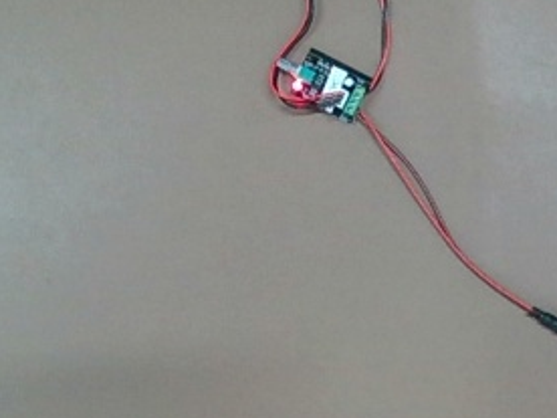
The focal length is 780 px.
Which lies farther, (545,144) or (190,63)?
(190,63)

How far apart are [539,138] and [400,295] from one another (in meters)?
0.15

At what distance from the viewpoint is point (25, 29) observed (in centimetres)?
60.7

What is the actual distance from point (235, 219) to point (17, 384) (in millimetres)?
210

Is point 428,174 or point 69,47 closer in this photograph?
point 428,174

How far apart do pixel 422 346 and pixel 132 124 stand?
26.5cm

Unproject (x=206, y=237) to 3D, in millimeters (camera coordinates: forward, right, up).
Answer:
(588, -51, -22)

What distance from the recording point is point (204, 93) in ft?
1.93

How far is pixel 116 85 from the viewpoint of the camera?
598 millimetres

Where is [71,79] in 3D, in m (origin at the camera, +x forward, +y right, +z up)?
(0.602, -0.145, 0.089)

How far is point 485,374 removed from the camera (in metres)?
0.56

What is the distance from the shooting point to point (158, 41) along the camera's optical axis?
23.35 inches

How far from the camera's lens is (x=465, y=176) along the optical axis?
560mm

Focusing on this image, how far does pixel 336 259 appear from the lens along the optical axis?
1.883 feet

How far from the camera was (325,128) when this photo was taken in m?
0.57

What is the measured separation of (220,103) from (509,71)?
207 mm

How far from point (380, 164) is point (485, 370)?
170mm

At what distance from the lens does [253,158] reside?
58.3cm

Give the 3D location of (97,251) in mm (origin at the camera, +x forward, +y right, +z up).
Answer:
(600, -131, -33)

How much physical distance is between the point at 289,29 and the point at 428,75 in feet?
0.34
